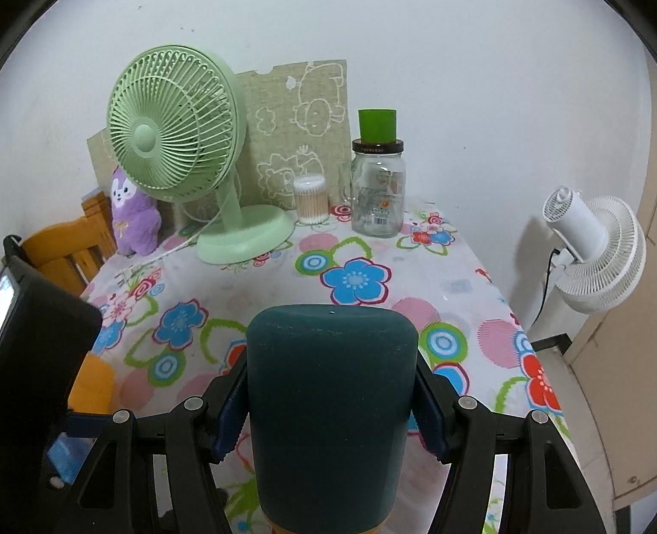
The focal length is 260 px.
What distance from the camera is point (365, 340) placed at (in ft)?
0.256

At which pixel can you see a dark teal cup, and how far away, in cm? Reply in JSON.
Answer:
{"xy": [328, 415], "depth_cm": 7.5}

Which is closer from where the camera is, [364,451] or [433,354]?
[364,451]

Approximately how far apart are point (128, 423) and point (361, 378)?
0.258 ft

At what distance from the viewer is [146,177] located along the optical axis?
263 mm

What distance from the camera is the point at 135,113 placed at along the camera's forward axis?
20.3 centimetres

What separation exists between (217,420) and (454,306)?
0.269 m

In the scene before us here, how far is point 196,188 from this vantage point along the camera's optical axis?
297mm

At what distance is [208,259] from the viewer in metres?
0.386

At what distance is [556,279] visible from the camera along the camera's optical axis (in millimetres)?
425

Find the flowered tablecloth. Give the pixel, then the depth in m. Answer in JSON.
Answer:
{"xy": [362, 282], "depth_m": 0.314}

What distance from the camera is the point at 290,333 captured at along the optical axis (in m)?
0.080

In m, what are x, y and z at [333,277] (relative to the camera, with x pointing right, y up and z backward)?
(0.006, -0.012, -0.327)

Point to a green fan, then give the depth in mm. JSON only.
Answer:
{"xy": [179, 133], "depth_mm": 224}

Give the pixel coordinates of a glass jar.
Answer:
(377, 192)

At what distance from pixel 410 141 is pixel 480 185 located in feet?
0.622

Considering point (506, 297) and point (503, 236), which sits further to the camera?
point (506, 297)

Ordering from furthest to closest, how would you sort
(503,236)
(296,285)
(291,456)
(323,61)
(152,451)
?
(503,236) → (323,61) → (296,285) → (291,456) → (152,451)

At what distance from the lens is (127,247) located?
429 millimetres

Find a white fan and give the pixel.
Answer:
(593, 256)

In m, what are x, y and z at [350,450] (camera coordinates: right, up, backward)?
(0.007, -0.062, -0.074)

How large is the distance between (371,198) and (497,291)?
21.2 centimetres

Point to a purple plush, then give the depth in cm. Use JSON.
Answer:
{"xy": [132, 214], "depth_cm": 39.8}
